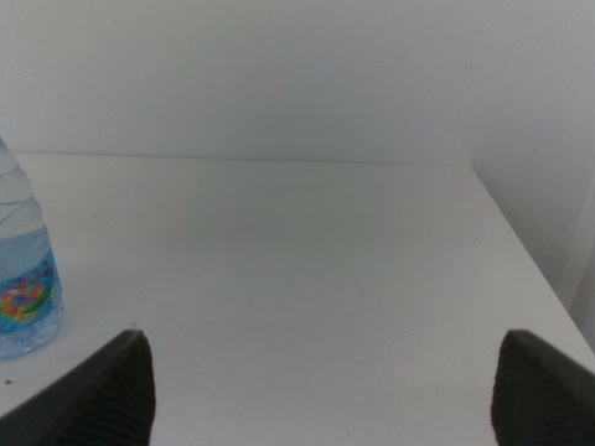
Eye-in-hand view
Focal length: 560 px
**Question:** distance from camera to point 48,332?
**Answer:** 36 centimeters

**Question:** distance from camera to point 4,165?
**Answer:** 31 centimeters

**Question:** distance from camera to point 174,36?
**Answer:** 57 centimeters

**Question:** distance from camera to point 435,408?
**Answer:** 33 centimeters

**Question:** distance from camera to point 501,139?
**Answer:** 64 centimeters

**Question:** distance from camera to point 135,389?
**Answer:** 11 centimeters

